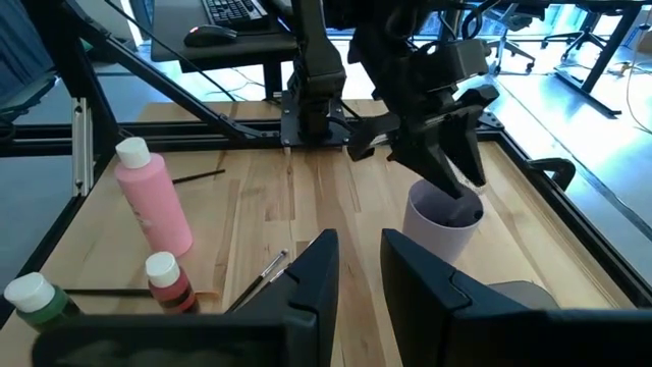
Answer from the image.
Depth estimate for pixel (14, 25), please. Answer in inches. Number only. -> 87.6
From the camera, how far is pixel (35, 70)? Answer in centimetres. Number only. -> 236.3
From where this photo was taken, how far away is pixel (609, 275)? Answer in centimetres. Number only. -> 42.4
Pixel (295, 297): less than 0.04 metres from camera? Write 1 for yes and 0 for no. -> 0
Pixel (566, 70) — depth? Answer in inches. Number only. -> 118.9
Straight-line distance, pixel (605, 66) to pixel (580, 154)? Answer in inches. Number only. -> 40.5
